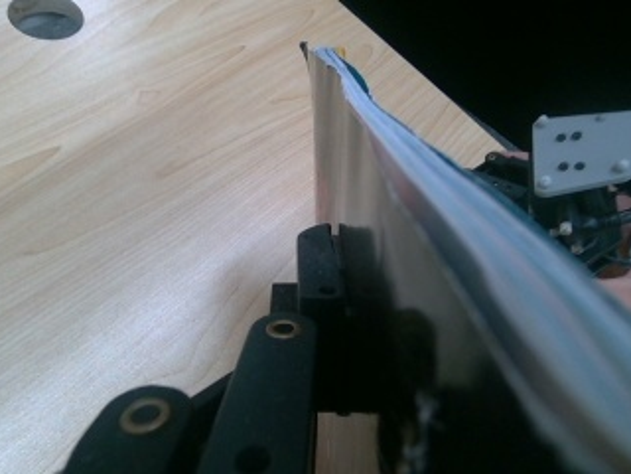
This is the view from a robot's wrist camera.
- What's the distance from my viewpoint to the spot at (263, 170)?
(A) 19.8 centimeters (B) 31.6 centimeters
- B
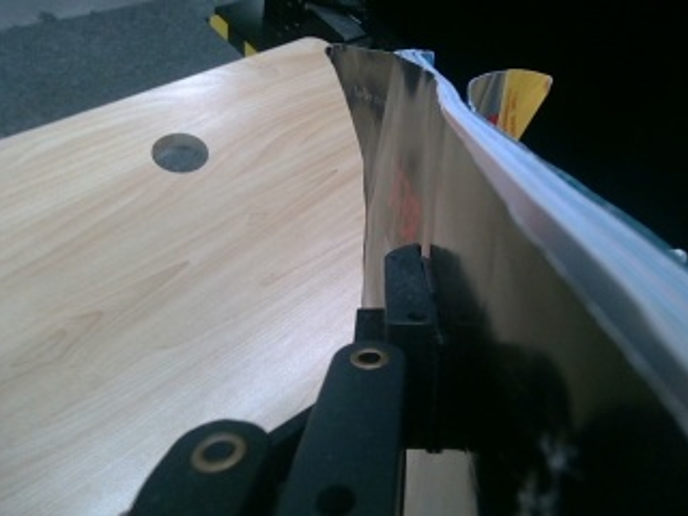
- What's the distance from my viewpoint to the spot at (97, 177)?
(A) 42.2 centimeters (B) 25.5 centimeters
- A
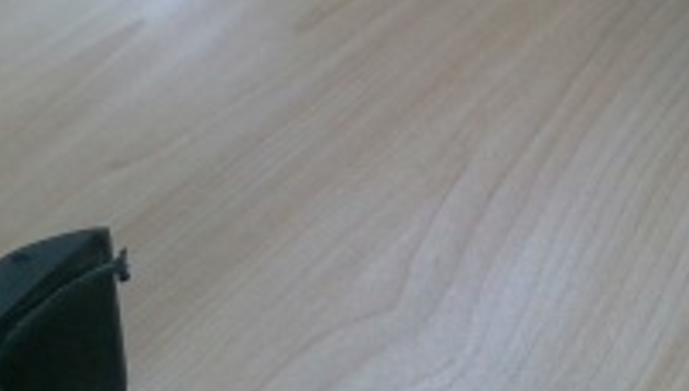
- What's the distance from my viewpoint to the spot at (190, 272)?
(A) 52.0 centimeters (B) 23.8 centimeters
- B
